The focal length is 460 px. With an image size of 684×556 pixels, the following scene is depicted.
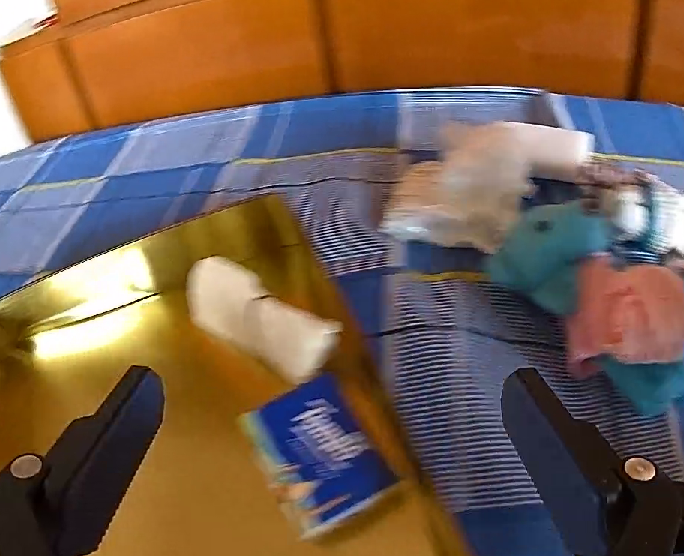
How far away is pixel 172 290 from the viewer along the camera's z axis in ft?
1.09

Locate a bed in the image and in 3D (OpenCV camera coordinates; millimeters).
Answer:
[201, 173], at (-141, -103, 438)

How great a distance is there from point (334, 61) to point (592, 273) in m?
0.40

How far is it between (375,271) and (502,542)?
188mm

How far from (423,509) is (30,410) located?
0.27 metres

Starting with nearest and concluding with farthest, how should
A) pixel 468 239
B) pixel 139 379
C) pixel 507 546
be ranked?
1. pixel 139 379
2. pixel 507 546
3. pixel 468 239

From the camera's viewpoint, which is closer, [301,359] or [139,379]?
[139,379]

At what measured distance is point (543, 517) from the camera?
0.615 ft

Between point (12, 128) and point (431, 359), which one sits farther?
point (12, 128)

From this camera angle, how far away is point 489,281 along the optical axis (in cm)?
29.4

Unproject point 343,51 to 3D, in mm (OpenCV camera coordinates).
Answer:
(2, -261, 489)

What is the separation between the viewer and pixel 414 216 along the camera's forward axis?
320mm

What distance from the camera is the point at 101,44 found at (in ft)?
1.66

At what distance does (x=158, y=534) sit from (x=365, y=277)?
0.680 feet

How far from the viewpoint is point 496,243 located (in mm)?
301

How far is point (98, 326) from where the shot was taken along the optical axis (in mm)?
319

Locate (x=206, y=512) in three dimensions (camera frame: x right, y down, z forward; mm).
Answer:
(-71, 127, 218)

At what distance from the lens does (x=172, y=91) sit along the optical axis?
553 mm
